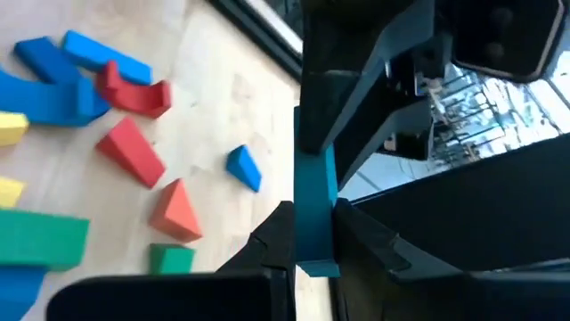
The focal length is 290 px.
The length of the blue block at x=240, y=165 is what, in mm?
52 mm

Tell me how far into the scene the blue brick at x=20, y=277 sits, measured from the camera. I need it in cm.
15.8 cm

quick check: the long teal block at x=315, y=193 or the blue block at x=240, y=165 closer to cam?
the long teal block

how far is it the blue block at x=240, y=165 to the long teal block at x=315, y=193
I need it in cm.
22.9 cm

